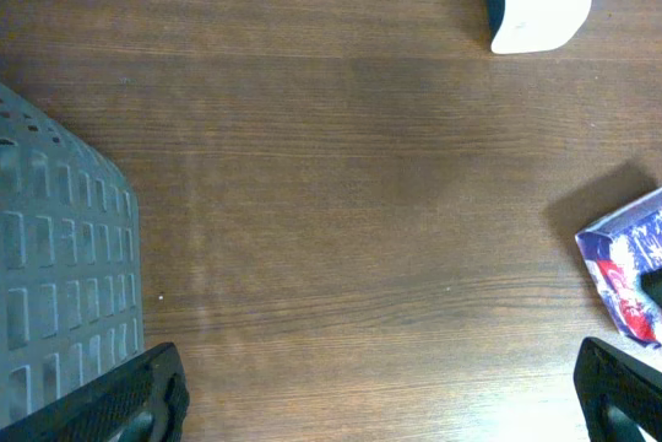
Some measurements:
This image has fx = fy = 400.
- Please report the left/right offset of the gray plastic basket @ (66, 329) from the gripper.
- left by 18.3 cm
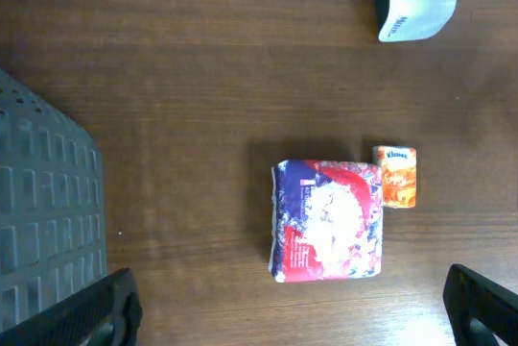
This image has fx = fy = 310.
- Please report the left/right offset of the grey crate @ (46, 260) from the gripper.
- left by 18.3 cm
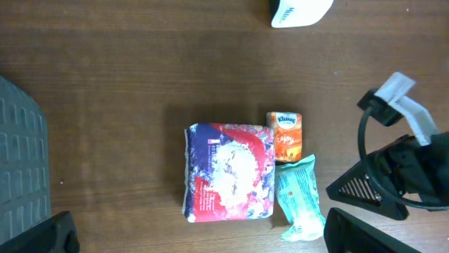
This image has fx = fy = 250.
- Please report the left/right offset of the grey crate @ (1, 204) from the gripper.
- left by 18.3 cm
